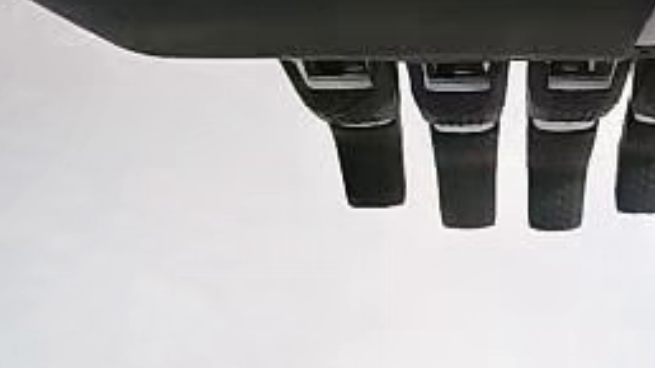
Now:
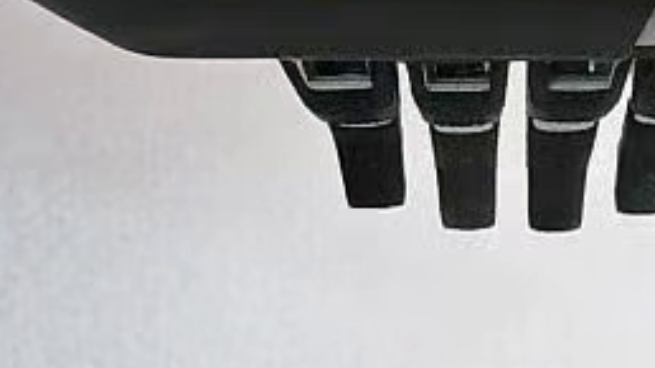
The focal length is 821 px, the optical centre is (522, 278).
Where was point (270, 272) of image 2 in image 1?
[69, 252]
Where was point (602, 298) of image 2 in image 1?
[456, 326]
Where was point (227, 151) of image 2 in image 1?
[46, 103]
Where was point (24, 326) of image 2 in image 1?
out of view
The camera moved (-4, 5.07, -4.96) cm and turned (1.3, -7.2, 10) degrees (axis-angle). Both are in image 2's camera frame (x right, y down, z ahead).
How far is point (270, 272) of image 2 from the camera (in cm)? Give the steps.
In image 1: (69, 252)
Lens distortion: small
Without the rotation = (69, 252) rotated by (-1.3, 7.2, -10) degrees = (199, 337)
Shift in x = 199 - 270 = -71 px
Pixels from centre = 199 - 522 = -323 px
Depth = (focal length * move right - pixels from centre * move ahead) / shift = (821 * (-4) - (-323) * (-4.96)) / (-71) = (-3284 - 1602.08) / (-71) = -4886.08 / (-71) = 68.8 cm
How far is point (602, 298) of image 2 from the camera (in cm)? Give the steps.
In image 1: (456, 326)
Lens distortion: small
Without the rotation = (456, 326) rotated by (-1.3, 7.2, -10) degrees = (570, 346)
Shift in y = 346 - 298 = 48 px
Pixels from centre = 346 - 278 = 68 px
Depth = (focal length * move down - pixels from centre * move ahead) / shift = (821 * 5.07 - 68 * (-4.96)) / 48 = (4162.47 - (-337.28)) / 48 = 4499.75 / 48 = 93.7 cm
